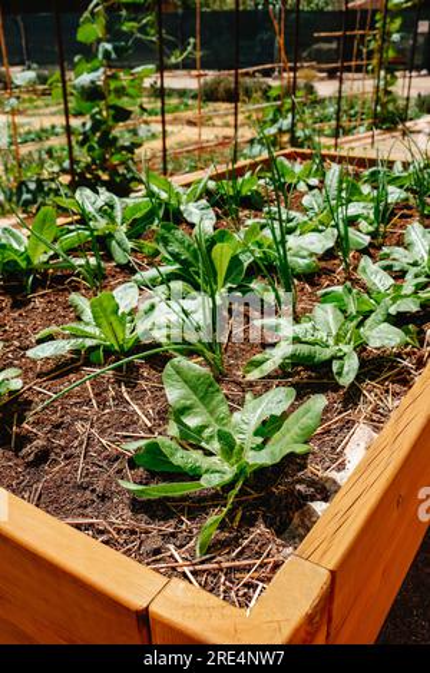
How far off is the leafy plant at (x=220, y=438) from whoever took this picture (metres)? I'd estimate 1.081 m.
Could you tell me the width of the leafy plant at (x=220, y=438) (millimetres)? I'd put it at 234 mm.
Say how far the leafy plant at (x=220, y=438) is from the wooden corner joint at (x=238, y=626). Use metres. Estimated: 0.265 m.
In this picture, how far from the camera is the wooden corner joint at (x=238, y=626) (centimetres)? Roughly 85.1 cm.
